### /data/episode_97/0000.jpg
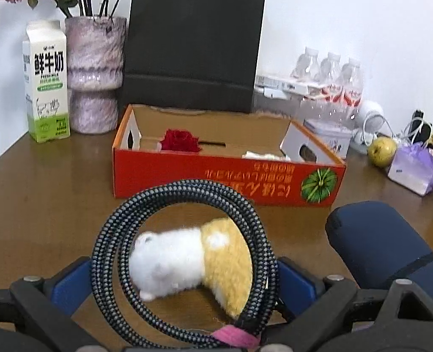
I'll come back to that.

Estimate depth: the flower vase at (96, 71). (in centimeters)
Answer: About 53.4 cm
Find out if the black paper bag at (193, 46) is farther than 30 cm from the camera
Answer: Yes
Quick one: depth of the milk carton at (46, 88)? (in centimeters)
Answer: About 50.0 cm
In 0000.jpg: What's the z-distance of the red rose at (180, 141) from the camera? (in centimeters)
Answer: About 42.2 cm
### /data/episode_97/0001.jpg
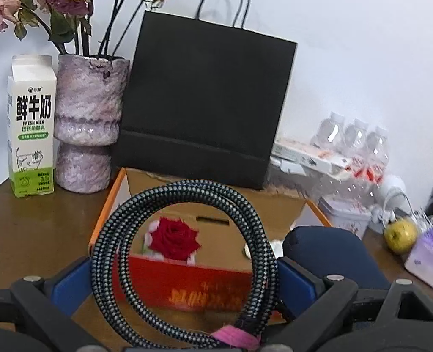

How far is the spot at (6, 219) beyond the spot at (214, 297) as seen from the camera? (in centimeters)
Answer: About 6.9 cm
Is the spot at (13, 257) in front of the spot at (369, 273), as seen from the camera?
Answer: No
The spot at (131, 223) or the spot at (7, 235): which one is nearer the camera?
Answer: The spot at (131, 223)
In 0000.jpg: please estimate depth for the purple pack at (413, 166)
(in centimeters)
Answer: About 56.4 cm
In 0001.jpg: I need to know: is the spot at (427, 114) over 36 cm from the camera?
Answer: Yes
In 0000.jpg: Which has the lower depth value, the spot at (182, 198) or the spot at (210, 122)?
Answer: The spot at (182, 198)
